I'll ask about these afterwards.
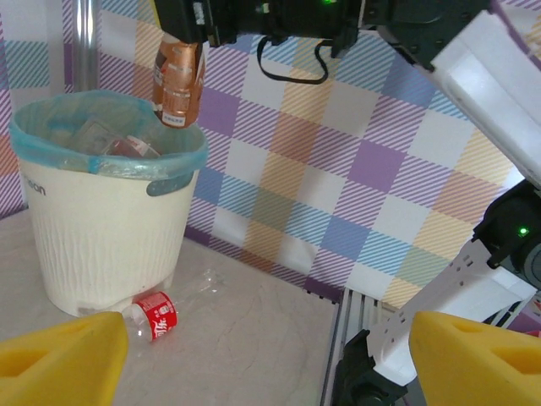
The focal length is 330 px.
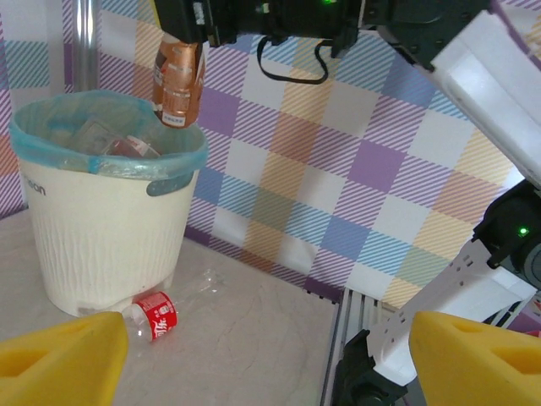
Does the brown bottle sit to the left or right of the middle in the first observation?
left

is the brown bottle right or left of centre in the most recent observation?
left

